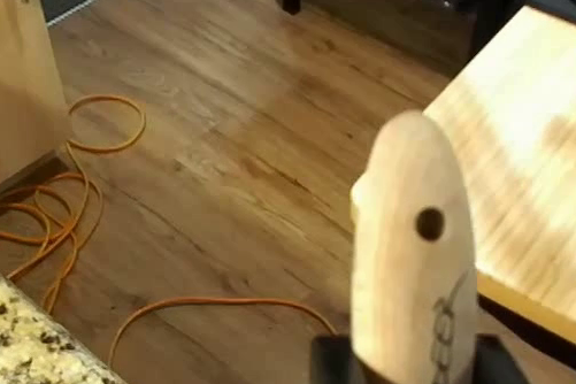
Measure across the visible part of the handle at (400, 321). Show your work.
Actual size ≈ 2.2 cm
Opposite edges: (352, 321), (476, 321)
Size in pixels = 476 − 352 = 124 px
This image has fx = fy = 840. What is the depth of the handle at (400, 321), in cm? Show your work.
Distance = focal length × actual size / size in pixels = 840 × 2.2 / 124 = 14.9 cm
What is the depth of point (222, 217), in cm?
168.0
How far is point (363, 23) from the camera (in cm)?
204.4
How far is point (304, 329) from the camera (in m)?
1.52
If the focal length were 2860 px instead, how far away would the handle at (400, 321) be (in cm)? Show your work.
Distance = focal length × actual size / size in pixels = 2860 × 2.2 / 124 = 50.7 cm
